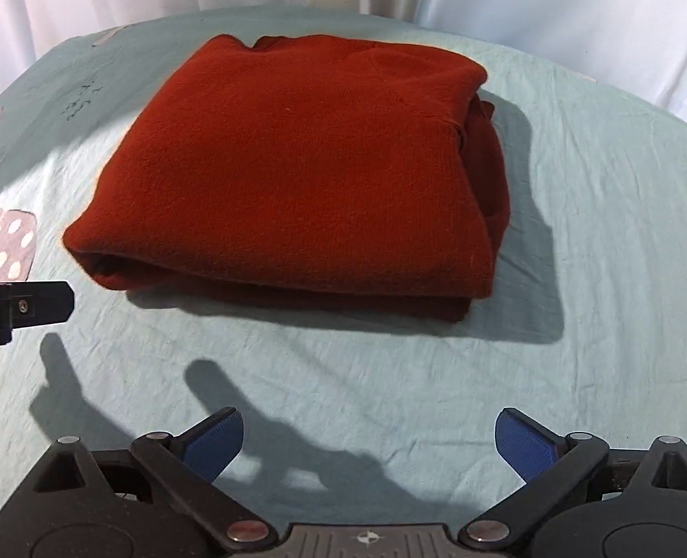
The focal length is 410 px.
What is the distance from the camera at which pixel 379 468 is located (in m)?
0.179

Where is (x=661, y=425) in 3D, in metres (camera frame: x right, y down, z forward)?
(0.194, 0.086, 0.177)

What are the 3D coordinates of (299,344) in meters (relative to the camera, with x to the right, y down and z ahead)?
(-0.024, 0.035, 0.217)

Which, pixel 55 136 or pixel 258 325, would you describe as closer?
pixel 258 325

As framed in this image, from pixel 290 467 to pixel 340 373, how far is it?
0.056 m

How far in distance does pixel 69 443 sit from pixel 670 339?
12.44 inches

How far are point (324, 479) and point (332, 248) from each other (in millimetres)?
114

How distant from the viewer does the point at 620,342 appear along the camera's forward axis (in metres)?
0.207

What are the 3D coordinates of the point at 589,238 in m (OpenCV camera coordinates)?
(0.174, -0.032, 0.249)

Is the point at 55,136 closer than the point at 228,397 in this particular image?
No

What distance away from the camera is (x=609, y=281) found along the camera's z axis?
230 mm

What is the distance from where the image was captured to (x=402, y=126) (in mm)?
232

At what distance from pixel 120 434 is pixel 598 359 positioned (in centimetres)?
28.3

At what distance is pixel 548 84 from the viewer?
368mm

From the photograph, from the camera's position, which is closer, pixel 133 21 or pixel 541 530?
pixel 541 530

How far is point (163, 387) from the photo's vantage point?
0.205m

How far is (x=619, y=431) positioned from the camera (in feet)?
0.586

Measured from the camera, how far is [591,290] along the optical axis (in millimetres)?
227

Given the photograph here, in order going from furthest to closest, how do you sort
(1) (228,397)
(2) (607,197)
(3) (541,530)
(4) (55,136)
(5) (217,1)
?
(5) (217,1) > (4) (55,136) > (2) (607,197) > (1) (228,397) > (3) (541,530)

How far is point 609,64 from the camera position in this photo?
398mm

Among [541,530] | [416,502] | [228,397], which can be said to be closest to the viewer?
[541,530]

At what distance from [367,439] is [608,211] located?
0.819 feet

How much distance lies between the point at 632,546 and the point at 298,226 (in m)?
0.191
